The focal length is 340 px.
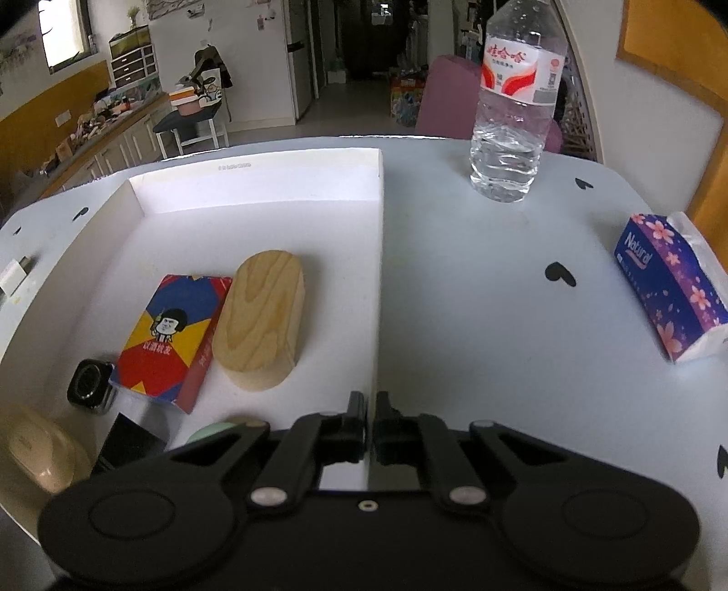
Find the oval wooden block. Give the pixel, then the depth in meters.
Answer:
(262,314), 0.184 meters

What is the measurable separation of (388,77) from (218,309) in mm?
4214

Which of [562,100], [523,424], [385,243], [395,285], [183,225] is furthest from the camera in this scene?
[562,100]

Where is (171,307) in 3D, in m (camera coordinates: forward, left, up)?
(0.193, 0.130, 0.005)

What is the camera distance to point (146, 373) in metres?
0.163

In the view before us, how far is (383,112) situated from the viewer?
248.6cm

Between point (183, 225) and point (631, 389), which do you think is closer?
point (631, 389)

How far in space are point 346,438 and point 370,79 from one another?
14.222ft

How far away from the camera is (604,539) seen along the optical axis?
36mm

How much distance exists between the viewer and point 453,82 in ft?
2.412

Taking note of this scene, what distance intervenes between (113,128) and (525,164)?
2475mm

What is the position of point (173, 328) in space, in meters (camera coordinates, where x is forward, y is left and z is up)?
(0.183, 0.122, -0.008)

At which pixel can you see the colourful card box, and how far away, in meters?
(171, 337), 0.179 meters

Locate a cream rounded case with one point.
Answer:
[39, 448]

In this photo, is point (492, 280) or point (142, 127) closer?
point (492, 280)

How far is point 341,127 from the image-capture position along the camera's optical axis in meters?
2.265

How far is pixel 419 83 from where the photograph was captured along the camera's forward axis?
2.115 metres

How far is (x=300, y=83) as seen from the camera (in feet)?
7.463

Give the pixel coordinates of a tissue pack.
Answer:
[669,291]

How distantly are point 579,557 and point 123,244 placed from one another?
1.270 feet

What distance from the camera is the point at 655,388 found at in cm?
17.0

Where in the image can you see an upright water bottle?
(514, 114)
